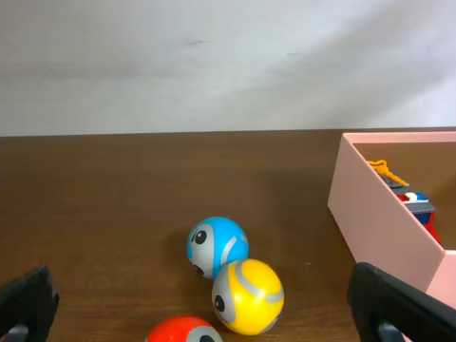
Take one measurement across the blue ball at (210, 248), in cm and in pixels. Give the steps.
Physical span ~ 5.7 cm
Edges: (190, 261), (241, 229)
Span in pixels = sqrt((241 - 190)**2 + (261 - 229)**2) = 60 px
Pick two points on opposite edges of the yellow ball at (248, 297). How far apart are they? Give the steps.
Physical span ~ 5.5 cm
Edges: (212, 297), (283, 297)
Span in pixels = 283 - 212 = 71 px
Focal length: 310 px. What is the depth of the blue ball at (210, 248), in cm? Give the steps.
Depth = focal length * physical span / span in pixels = 310 * 5.7 / 60 = 29.4 cm
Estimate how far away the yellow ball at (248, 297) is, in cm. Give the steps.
Depth = focal length * physical span / span in pixels = 310 * 5.5 / 71 = 24.0 cm
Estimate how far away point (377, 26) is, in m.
0.532
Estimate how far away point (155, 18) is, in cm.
53.0
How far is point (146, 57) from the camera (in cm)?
56.0
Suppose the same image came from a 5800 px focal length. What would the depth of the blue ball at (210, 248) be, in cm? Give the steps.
Depth = focal length * physical span / span in pixels = 5800 * 5.7 / 60 = 551.0 cm
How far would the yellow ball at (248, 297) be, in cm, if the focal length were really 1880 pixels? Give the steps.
Depth = focal length * physical span / span in pixels = 1880 * 5.5 / 71 = 145.6 cm
